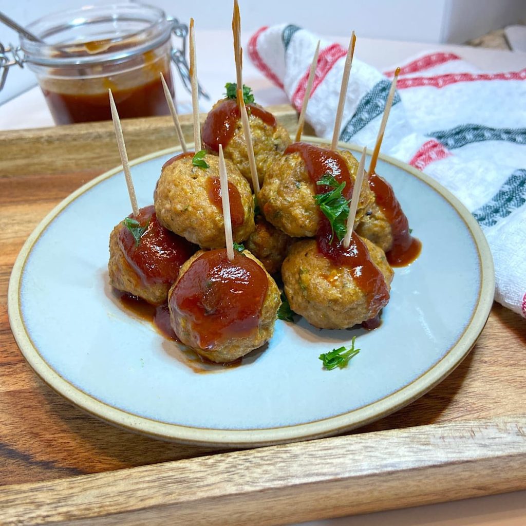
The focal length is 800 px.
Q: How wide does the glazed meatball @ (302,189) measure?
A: To fit around the glazed meatball @ (302,189), the fingers should spread 0.045 meters.
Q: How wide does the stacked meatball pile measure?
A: To fit around the stacked meatball pile, the fingers should spread 0.114 meters.
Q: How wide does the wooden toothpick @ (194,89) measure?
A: To fit around the wooden toothpick @ (194,89), the fingers should spread 0.002 meters.
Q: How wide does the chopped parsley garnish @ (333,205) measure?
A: To fit around the chopped parsley garnish @ (333,205), the fingers should spread 0.013 meters.
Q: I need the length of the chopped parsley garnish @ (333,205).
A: The span of the chopped parsley garnish @ (333,205) along its longest direction is 0.028 meters.
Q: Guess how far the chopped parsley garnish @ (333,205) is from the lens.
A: From the look of it, the chopped parsley garnish @ (333,205) is 0.332 meters from the camera.
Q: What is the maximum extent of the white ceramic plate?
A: The longest visible dimension of the white ceramic plate is 0.194 meters.
